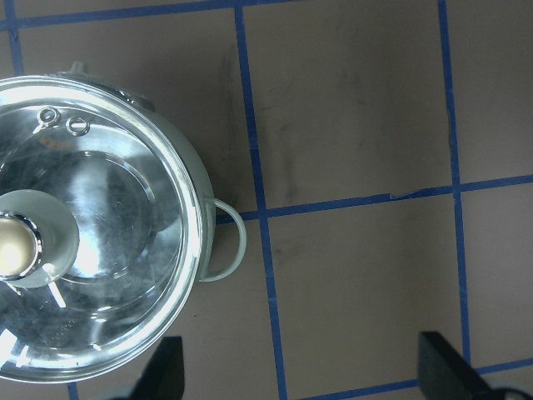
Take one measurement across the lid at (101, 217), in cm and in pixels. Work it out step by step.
True size ≈ 22.5 cm
Edges: (101, 89), (101, 372)
Size in the image = 372 − 89 = 283 px
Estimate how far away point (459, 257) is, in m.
0.471
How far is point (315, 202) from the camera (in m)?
0.451
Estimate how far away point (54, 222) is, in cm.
26.6
